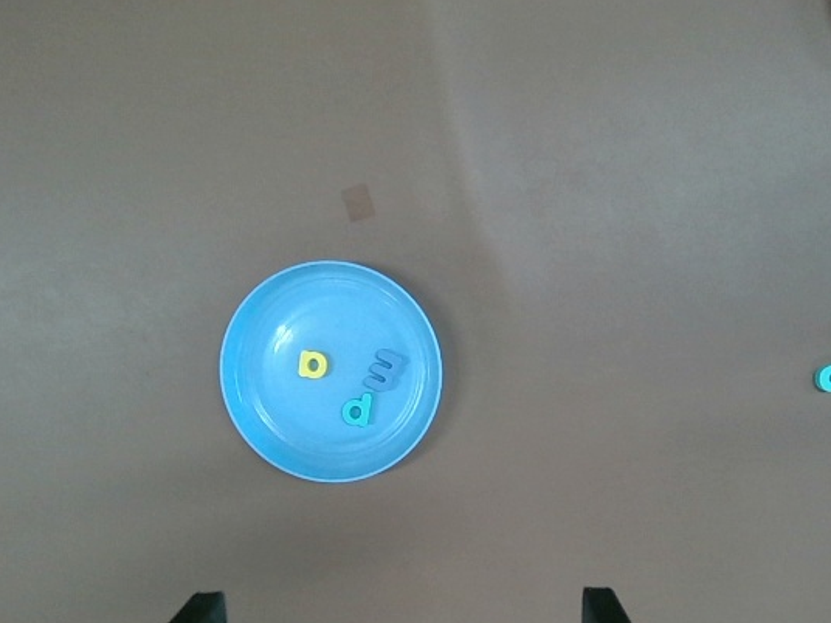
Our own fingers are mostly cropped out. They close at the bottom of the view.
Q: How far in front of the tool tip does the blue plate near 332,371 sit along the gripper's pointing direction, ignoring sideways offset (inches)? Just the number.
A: 15.4
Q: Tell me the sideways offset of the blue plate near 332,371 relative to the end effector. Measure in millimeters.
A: left: 94
